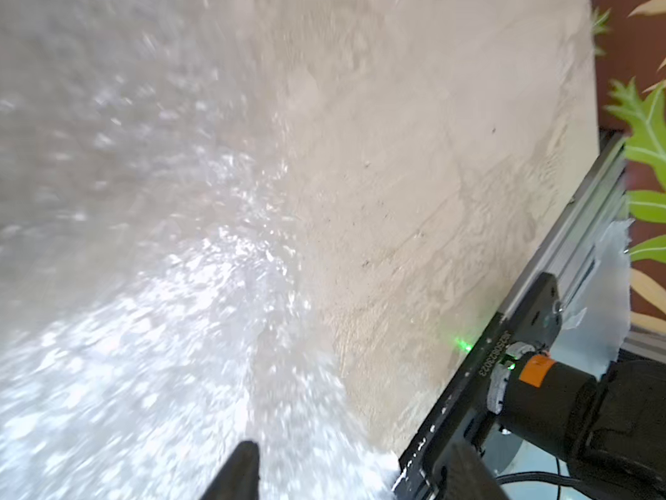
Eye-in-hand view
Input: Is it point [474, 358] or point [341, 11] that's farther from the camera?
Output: Point [474, 358]
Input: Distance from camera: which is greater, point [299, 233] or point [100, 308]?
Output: Point [299, 233]
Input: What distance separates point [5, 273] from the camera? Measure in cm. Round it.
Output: 13cm
